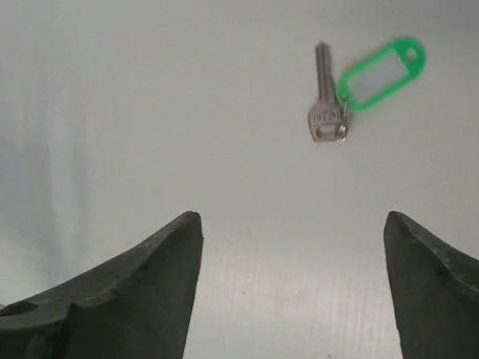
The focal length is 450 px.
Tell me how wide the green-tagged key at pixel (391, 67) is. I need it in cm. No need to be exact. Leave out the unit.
2
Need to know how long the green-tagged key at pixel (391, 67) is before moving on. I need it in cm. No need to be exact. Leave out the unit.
5
